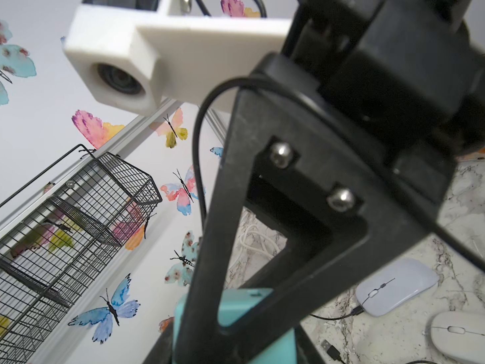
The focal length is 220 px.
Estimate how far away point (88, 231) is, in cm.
46.0
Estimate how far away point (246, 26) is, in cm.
7.1
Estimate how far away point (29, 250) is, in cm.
39.9
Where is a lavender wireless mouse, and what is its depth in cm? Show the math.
Location: (395, 287)
Opposite edges: (360, 304), (427, 266)
Size in the image = √((427 - 360)² + (304 - 266)²) = 77 px
Physical size ≈ 11.7 cm
Distance from the camera = focal length · physical size / size in the image = 220 · 11.7 / 77 = 33.4 cm
